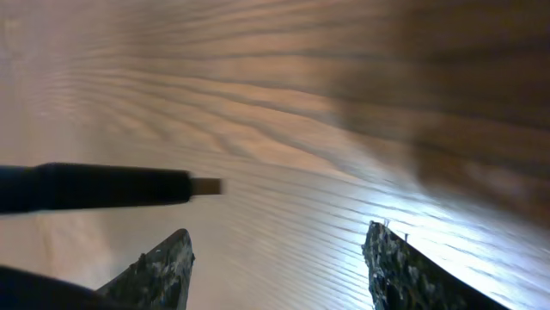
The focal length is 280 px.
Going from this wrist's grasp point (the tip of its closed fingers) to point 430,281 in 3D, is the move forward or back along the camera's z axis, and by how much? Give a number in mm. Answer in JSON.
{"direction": "back", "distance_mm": 35}

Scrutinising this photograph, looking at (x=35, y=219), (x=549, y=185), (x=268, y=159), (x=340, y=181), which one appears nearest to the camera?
(x=549, y=185)

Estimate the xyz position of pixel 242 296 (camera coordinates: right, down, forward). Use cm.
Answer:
(-2.1, 10.3, 20.1)

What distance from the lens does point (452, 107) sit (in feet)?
0.333

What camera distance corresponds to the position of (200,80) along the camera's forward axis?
199 millimetres

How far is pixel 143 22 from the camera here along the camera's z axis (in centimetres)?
24.1

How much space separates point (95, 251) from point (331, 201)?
0.457 meters

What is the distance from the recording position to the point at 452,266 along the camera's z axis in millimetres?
108

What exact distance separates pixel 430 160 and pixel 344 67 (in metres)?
0.054

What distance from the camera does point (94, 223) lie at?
0.427 m

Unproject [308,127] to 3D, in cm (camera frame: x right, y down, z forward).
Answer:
(1.9, -1.4, 14.4)

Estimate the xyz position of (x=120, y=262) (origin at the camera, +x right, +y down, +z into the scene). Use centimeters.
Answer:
(-20.4, 14.6, 37.2)

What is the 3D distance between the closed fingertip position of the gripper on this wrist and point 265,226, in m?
0.081

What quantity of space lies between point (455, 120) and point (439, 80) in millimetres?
16

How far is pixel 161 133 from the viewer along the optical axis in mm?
245

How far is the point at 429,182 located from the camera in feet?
0.360

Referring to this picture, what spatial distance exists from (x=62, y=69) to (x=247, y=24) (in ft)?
1.349

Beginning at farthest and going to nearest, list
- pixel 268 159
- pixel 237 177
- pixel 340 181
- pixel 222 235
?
pixel 222 235 → pixel 237 177 → pixel 268 159 → pixel 340 181

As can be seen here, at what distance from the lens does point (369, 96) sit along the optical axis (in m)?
0.121

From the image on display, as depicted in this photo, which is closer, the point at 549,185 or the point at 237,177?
the point at 549,185

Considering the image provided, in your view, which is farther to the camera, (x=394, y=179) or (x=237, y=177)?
(x=237, y=177)

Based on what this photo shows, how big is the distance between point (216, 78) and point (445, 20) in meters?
0.133

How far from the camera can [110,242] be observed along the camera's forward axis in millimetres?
388

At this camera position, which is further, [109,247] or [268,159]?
[109,247]

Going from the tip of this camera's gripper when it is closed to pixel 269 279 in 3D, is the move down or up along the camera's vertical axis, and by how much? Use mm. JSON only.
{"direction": "down", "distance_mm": 46}

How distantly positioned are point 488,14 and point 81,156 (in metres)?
0.496

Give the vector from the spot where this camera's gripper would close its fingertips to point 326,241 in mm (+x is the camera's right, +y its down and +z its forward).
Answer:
(28, 11, 52)
